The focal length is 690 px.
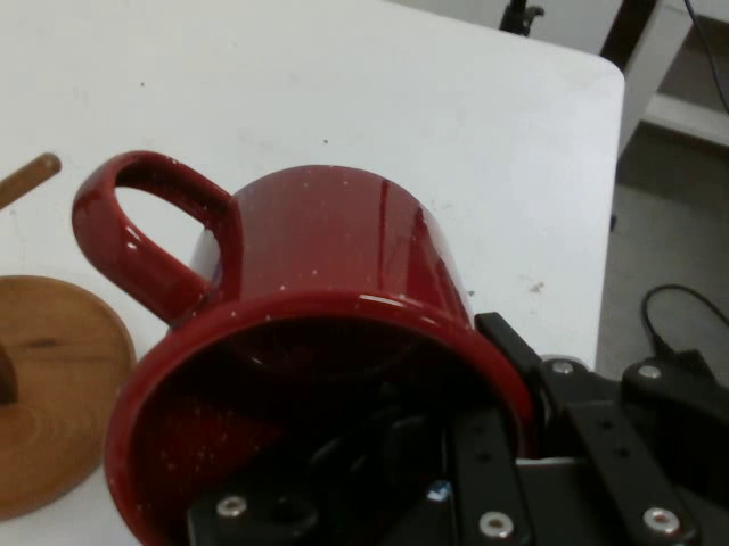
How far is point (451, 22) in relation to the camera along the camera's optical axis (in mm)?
650

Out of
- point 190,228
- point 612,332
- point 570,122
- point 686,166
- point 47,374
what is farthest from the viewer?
point 686,166

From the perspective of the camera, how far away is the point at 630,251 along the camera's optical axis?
138.4cm

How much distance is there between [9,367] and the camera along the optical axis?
34.7 centimetres

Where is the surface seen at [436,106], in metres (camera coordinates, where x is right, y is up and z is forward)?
(0.059, 0.137, 0.570)

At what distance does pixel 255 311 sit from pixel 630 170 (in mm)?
1551

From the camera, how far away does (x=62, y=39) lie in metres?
0.566

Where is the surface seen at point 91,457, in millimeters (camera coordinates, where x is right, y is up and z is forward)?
(-136, -92, 345)

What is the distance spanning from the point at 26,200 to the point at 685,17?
3.046 feet

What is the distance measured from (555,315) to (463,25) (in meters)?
0.332

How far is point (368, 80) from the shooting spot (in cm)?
58.5

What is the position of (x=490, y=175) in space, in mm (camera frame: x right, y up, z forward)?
(95, 73, 521)

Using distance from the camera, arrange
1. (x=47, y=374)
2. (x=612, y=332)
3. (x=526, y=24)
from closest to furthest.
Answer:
(x=47, y=374)
(x=526, y=24)
(x=612, y=332)

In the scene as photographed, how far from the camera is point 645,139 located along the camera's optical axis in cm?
160.9

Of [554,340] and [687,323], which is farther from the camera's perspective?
[687,323]

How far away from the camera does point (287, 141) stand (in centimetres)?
52.4

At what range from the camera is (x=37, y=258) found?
1.402 feet

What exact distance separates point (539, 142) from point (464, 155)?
6.7 cm

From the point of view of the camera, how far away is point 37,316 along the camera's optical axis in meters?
0.382

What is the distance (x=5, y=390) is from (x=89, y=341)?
49 millimetres

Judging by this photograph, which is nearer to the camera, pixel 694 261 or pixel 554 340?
pixel 554 340

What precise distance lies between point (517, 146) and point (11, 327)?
378mm

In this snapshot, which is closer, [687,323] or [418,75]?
[418,75]
